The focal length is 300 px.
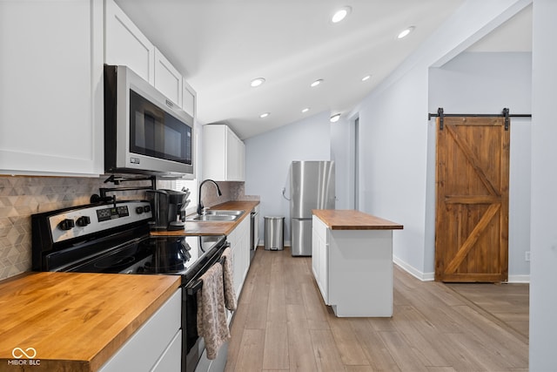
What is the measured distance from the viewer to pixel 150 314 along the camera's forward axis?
861mm

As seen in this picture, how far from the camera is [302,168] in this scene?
17.4 ft

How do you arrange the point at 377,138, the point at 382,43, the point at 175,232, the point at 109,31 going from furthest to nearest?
the point at 377,138, the point at 382,43, the point at 175,232, the point at 109,31

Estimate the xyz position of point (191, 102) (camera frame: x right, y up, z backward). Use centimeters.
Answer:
(-72, 69, -246)

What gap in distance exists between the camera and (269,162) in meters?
6.09

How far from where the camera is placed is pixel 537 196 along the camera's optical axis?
163 cm

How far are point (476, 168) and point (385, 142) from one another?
1543 mm

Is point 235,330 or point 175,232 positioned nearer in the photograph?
point 175,232

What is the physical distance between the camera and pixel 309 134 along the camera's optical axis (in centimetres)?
611

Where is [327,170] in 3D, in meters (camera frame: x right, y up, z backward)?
(0.88, 0.28, -5.31)

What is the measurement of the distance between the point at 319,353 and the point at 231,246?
103cm

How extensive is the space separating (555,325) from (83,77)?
2.42m

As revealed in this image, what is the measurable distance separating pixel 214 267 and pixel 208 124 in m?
3.09

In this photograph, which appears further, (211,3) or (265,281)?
(265,281)

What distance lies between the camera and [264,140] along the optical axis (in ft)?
20.0

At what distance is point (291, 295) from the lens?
3.21m

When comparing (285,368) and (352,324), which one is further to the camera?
(352,324)

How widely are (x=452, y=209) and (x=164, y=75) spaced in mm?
3566

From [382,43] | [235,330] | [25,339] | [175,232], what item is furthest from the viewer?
[382,43]

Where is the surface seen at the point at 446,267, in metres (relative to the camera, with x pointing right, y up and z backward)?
(2.09, -1.02, -3.69)

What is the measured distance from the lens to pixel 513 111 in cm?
374

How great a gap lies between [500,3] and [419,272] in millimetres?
2953

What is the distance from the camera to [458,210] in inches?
146
